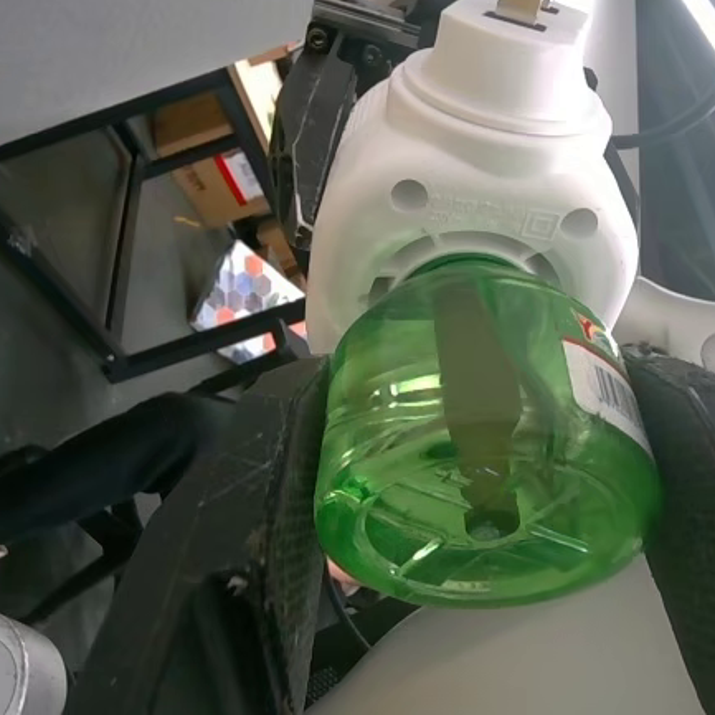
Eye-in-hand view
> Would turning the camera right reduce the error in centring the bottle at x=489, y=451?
yes
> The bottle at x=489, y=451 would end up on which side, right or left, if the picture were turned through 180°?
left
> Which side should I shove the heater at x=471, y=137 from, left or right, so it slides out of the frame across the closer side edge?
left
